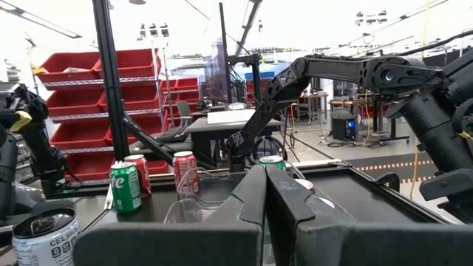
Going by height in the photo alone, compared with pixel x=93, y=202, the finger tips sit higher.
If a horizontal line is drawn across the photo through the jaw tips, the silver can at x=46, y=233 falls below it.
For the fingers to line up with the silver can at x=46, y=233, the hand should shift 0.214m left.
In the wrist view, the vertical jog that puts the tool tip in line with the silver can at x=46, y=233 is 0.130m down.
